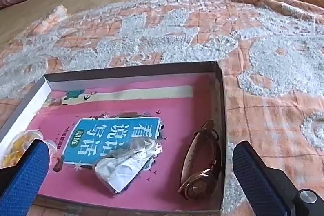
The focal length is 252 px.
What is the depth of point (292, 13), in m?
0.49
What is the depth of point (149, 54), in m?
0.49
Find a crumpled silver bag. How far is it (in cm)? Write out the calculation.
Pixel: (129, 166)
Edge pixels: (117, 149), (140, 170)
Size in pixels = sqrt((140 - 117)**2 + (170 - 149)**2) = 31 px
Actual size ~ 3.3 cm
Distance = focal length * actual size / size in pixels = 252 * 3.3 / 31 = 26.8 cm
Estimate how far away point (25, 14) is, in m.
1.13
